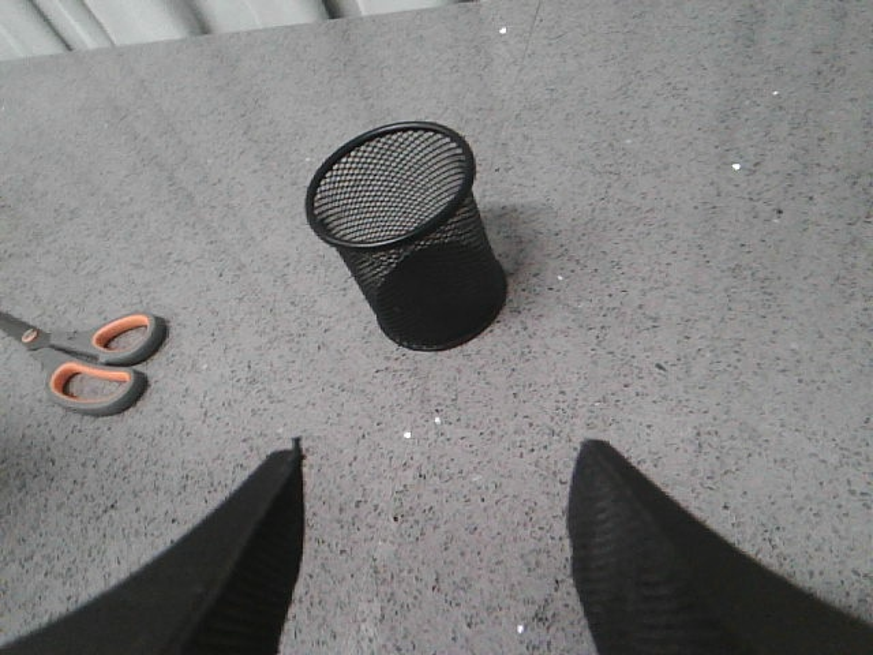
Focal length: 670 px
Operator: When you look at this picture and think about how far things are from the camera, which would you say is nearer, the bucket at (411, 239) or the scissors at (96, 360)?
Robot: the bucket
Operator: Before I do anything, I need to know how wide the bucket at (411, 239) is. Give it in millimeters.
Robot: 74 mm
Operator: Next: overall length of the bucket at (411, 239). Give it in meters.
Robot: 0.125 m
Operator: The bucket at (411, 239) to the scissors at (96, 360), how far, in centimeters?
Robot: 27.4 cm
